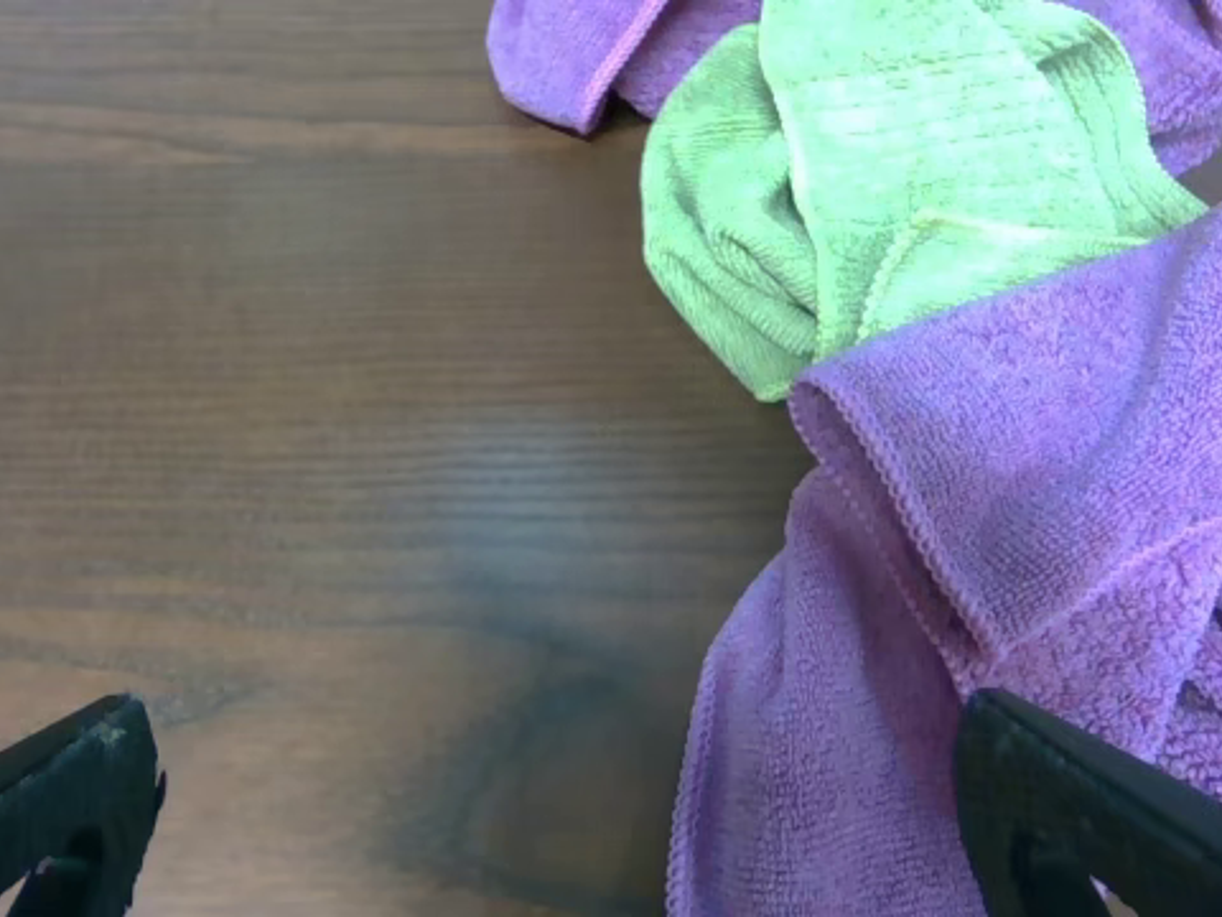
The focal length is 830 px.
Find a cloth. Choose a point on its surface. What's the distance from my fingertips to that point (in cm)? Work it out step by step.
Where the fingertips would meet: pixel (540, 758), depth ≈ 9.5 cm
Cloth: pixel (897, 161), depth ≈ 21.5 cm
Forward = object depth - fingertip depth = 21.5 - 9.5 = 12.0 cm
Right of the fingertips ≈ 9.3 cm
Down from the fingertips ≈ -11.1 cm
Distance = √(forward² + right² + down²) = √(12.0² + 9.3² + (-11.1)²) = 18.8 cm
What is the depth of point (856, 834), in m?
0.159
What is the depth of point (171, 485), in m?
0.213
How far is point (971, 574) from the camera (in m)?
0.153
